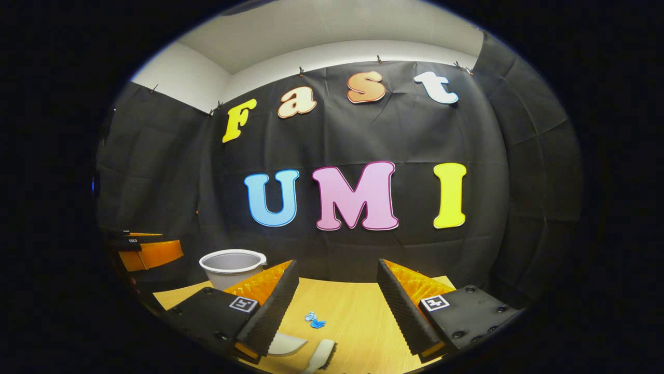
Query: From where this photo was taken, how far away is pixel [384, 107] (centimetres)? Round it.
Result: 59 cm.
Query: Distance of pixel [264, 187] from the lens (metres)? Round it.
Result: 0.73 m.
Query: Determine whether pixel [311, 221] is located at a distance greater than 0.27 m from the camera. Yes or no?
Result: Yes.
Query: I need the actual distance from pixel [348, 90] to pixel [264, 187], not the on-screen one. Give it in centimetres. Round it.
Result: 65 cm.
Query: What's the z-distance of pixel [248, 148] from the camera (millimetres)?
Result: 776 mm.
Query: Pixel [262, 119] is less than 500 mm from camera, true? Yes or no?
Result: No.
